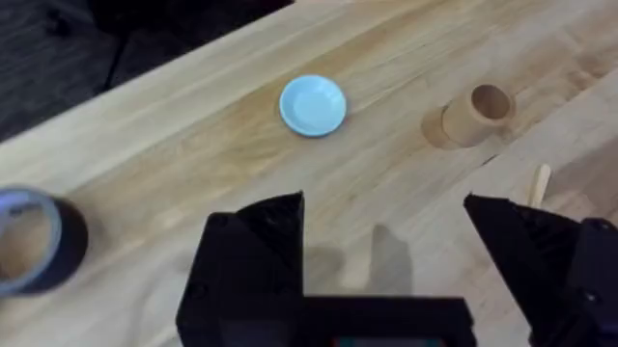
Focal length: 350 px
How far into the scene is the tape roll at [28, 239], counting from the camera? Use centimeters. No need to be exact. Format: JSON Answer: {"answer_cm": 36}
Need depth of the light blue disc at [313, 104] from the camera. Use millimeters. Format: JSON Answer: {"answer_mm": 429}
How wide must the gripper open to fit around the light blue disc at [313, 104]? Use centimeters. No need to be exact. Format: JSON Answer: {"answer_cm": 8}
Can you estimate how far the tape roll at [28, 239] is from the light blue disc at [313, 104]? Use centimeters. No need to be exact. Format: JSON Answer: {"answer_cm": 34}
